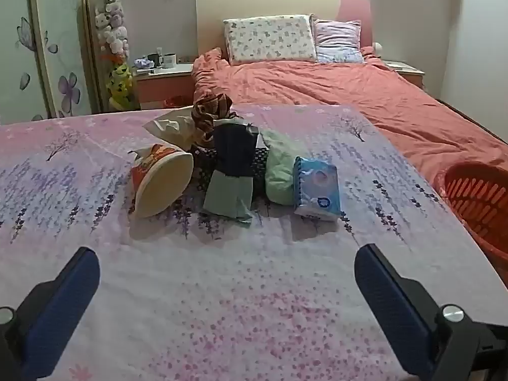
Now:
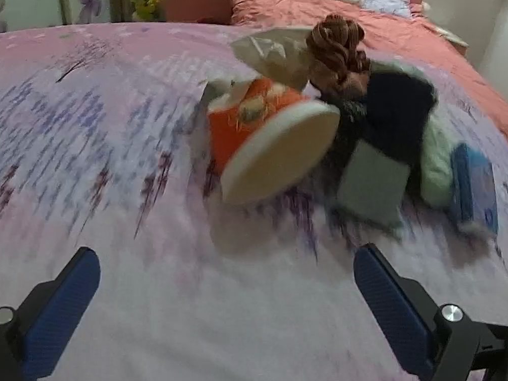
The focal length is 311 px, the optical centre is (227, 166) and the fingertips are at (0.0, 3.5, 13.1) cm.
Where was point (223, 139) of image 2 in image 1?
[136, 182]
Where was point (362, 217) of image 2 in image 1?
[220, 215]
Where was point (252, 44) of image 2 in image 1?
[155, 124]
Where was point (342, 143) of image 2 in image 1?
[207, 174]
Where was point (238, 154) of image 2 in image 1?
[139, 188]
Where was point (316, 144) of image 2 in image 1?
[183, 176]
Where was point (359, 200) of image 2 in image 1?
[215, 205]
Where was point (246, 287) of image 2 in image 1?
[144, 254]
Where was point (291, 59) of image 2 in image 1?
[184, 128]
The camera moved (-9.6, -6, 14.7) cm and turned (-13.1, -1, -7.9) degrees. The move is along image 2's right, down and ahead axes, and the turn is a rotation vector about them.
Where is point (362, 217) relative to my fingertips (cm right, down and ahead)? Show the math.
Same point in image 1: (220, 215)
Lens distortion: too large to triangulate
Depth by eye ≈ 20.2 cm
Right of the camera ≈ 9.5 cm
Down from the camera ≈ 3.6 cm
From the fingertips = (right, down, depth) − fingertips = (9.5, 3.6, 20.2) − (0.0, 3.5, 13.1) = (9.5, 0.1, 7.1) cm
Between the fingers? no
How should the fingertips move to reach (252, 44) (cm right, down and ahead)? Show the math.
Same point in image 1: (155, 124)
Lens distortion: small
With the camera's turn undone = (155, 124) rotated by (13.1, 1, 7.9) degrees = (168, 38)
Parallax in x = 168 − 252 = -84 px
Pixels from centre = 168 − 227 = -59 px
Depth = (focal length × move right − pixels from centre × move ahead) ÷ parallax = (311 × (-9.6) − (-59) × 14.7) ÷ (-84) = (-2985.6 − (-867.3)) ÷ (-84) = -2118.3 ÷ (-84) = 25.2 cm
Right of the camera ≈ 2.1 cm
Down from the camera ≈ -10.5 cm
From the fingertips = (right, down, depth) − fingertips = (2.1, -10.5, 25.2) − (0.0, 3.5, 13.1) = (2.1, -14.0, 12.1) cm
Between the fingers? no
